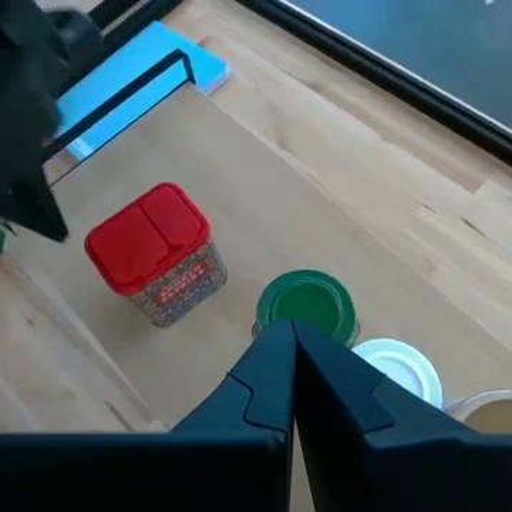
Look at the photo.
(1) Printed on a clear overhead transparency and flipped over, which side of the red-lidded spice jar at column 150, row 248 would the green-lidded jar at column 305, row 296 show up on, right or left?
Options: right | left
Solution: left
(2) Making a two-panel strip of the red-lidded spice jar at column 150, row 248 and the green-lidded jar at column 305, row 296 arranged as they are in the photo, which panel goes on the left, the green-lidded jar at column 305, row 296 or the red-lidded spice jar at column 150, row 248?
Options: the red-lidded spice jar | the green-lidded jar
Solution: the red-lidded spice jar
